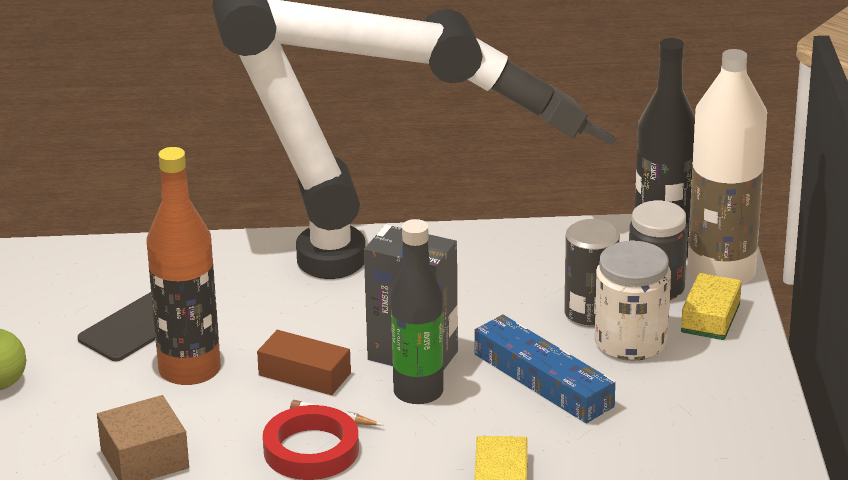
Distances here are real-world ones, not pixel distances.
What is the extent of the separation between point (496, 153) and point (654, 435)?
5.948 feet

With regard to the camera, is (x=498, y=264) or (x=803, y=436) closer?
(x=803, y=436)

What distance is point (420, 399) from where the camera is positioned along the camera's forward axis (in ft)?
9.307

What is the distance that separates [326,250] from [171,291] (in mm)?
310

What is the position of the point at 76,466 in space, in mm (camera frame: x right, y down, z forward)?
(-399, 260, 2750)

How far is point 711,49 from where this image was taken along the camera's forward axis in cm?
488.5

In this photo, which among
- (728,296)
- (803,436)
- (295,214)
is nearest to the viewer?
(803,436)

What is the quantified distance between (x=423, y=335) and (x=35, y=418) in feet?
1.545

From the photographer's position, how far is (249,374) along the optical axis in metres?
2.897

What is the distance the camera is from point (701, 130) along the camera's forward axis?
2.940 m

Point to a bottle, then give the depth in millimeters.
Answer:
[182, 281], 2800 millimeters

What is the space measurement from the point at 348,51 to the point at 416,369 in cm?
42.2

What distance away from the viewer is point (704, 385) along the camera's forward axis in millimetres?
2863

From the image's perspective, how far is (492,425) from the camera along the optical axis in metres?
2.803

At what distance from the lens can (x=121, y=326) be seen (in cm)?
297.2

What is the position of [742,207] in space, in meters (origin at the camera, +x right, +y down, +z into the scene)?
(0.396, -0.040, 2.977)

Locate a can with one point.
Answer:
[585, 266]

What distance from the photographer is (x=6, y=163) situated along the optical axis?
4.545 metres

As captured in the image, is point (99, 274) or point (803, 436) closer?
point (803, 436)
